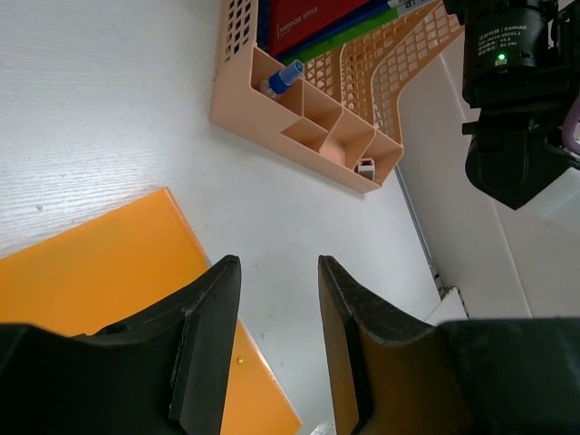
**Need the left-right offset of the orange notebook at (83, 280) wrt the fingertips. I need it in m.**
It comes to 0.176 m left.

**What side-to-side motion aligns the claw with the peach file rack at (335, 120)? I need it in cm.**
Best guess: 6.8 cm right.

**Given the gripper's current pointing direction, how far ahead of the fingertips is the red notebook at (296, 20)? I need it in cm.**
Approximately 39.2 cm.

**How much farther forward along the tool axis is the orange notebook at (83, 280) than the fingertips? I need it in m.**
It's 0.073 m.

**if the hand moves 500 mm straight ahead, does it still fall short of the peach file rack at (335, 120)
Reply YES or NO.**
NO

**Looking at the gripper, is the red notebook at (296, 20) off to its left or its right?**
Right, as far as I can tell.

